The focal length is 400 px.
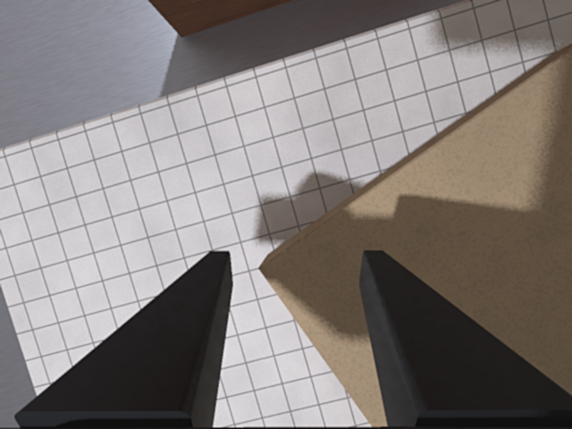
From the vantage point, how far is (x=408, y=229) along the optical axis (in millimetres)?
167

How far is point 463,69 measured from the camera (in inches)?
7.69

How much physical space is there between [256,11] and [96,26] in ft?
1.184

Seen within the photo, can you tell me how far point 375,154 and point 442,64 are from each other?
54 mm

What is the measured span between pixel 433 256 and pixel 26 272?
0.692 feet

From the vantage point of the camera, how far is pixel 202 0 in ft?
2.471

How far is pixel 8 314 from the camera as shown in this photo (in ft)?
3.135

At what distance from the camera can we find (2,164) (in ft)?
0.708

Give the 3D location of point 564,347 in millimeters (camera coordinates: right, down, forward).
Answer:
(115, 55, 166)

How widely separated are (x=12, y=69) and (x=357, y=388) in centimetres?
106.8

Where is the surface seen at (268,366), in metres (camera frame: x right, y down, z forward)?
(-0.009, 0.081, 0.213)

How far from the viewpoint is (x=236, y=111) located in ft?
0.672

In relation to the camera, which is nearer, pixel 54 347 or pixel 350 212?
pixel 350 212

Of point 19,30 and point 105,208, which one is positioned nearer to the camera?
point 105,208

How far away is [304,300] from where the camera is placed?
17.2 cm

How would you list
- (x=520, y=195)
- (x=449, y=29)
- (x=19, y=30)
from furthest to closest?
(x=19, y=30) → (x=449, y=29) → (x=520, y=195)

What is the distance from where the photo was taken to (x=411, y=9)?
841 mm
